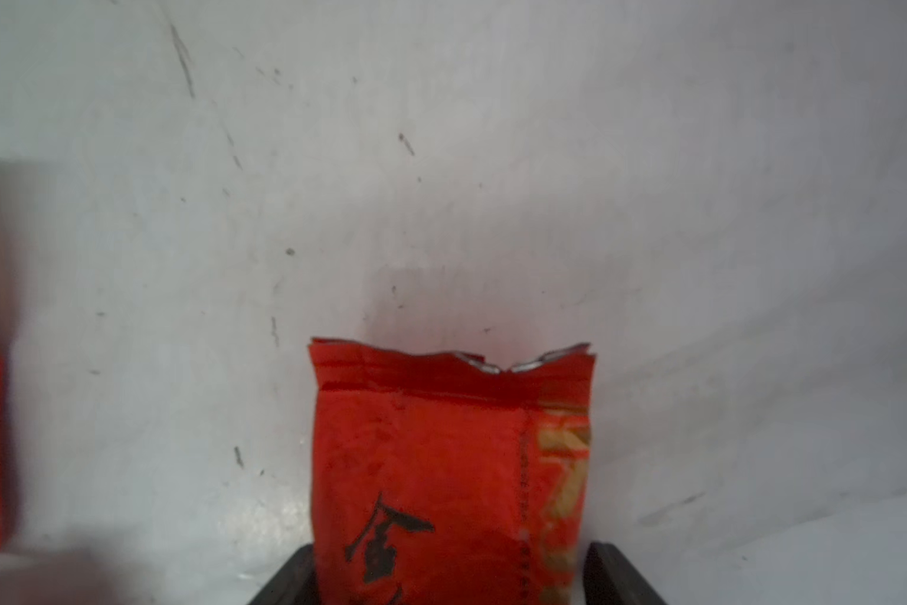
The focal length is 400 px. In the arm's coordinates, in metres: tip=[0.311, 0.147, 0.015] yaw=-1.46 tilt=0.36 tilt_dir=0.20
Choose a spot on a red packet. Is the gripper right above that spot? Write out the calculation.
Red packet: pixel (470, 515)
Going straight down, the gripper lands at: (461, 566)
Error right in the image ≈ 0.002 m
Error up in the image ≈ 0.022 m
Image right, in the arm's axes = (cos(yaw), sin(yaw)) = (cos(-1.46), sin(-1.46)) = (0.111, -0.994)
Image up, in the arm's axes = (-sin(yaw), cos(yaw)) = (0.994, 0.111)
Move = error right × image right + error up × image up = 0.002 × (0.111, -0.994) + 0.022 × (0.994, 0.111) = (0.022, 0.000) m
New position = tip + move = (0.311, 0.147) + (0.022, 0.000) = (0.333, 0.147) m
Distance to move = √(0.022² + 0.000²) = 0.022 m
Lined up (within 0.02 m)? 0.022 ≥ 0.02, so no
